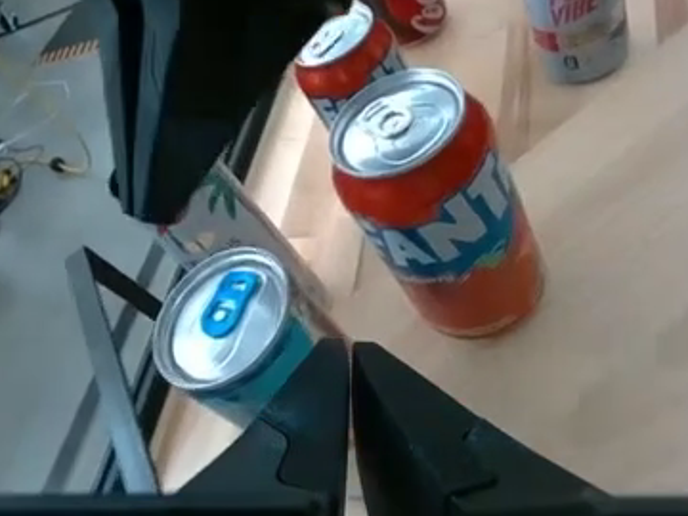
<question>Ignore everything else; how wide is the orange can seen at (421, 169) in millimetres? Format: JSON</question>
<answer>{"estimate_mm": 59}</answer>
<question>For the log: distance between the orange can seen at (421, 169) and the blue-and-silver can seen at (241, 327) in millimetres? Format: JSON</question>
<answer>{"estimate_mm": 84}</answer>
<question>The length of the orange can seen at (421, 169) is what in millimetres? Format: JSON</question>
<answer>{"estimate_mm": 122}</answer>
